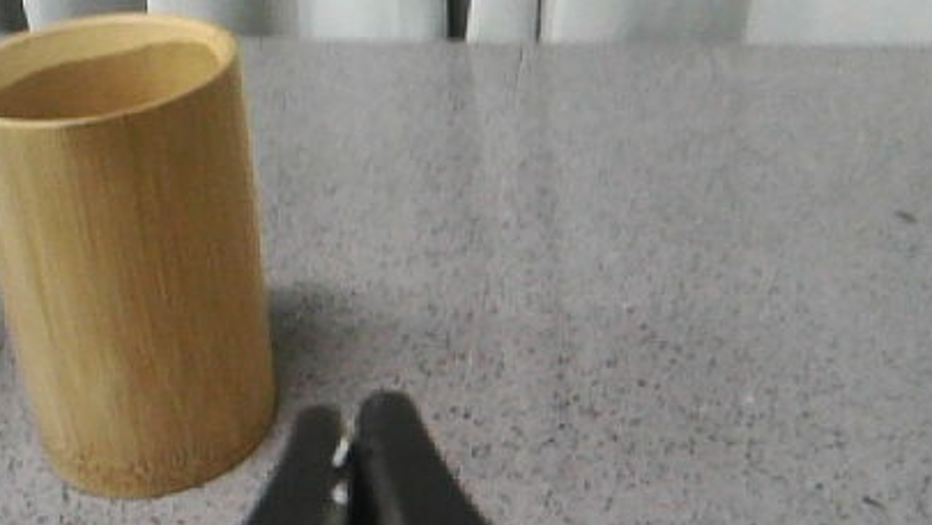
<question>How far should the jaws open to grab the cup at (x=102, y=123)?</question>
<answer>2.9in.</answer>
<question>The cup at (x=102, y=123): how long?</question>
<answer>5.9in.</answer>
